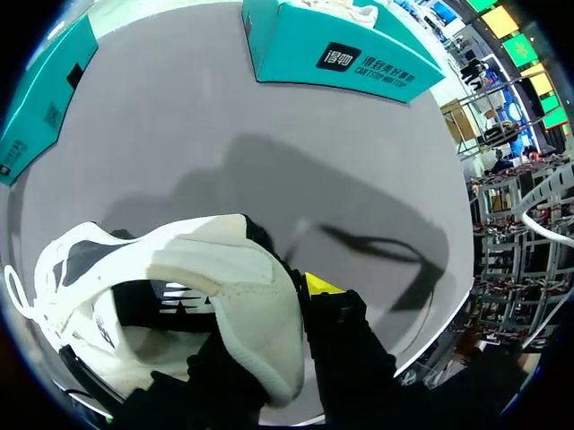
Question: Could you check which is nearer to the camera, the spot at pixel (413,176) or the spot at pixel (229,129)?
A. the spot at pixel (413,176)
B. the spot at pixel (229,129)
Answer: B

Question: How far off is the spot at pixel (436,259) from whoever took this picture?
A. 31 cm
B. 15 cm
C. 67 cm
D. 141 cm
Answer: A

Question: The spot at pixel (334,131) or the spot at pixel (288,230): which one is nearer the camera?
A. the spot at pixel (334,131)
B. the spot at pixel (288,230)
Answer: B

